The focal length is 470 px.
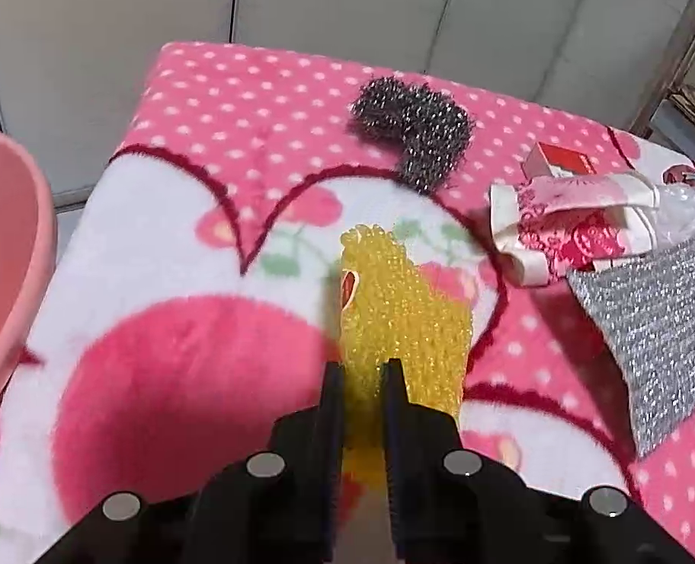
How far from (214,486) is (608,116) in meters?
1.098

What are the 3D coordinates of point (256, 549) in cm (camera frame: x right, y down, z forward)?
(-1.5, 4.2, 6.5)

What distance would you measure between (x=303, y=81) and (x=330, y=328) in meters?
0.177

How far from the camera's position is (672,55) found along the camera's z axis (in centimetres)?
39.4

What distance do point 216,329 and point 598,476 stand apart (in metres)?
0.160

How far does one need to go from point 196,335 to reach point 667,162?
1.289ft

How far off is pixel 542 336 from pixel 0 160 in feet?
0.962

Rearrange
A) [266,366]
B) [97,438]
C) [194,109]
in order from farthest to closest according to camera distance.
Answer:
[194,109], [266,366], [97,438]

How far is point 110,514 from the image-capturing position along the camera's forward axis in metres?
0.065

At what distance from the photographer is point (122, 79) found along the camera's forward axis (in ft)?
2.047

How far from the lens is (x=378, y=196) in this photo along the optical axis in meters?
0.233

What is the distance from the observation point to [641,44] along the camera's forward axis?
0.748m

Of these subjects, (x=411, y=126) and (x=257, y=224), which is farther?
(x=411, y=126)

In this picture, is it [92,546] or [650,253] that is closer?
[92,546]

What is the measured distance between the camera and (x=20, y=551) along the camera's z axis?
97mm

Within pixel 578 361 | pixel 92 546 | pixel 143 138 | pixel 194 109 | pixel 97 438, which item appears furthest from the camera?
pixel 194 109

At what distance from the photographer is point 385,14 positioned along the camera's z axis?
72.5 cm

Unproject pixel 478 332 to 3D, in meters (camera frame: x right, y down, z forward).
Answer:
(0.055, 0.022, 0.193)

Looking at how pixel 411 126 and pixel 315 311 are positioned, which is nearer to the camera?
pixel 315 311

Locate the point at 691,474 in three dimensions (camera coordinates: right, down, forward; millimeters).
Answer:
(158, 93, 162)

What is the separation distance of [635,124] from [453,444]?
55.4 cm

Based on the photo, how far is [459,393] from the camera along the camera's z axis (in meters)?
0.140

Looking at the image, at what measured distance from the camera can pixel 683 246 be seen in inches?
8.19
